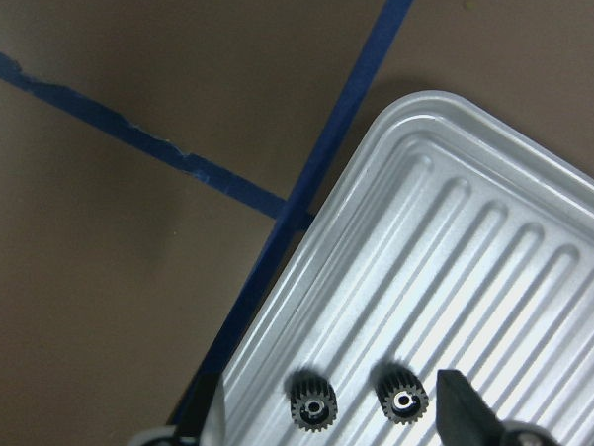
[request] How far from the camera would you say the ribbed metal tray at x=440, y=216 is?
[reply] The depth is 20.7cm.
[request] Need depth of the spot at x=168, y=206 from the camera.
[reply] The spot at x=168, y=206 sits about 20.5cm away.
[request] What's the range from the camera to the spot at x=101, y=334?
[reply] I'd estimate 21.4cm.
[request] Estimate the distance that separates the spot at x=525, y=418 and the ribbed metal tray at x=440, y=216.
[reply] The distance is about 11.2cm.
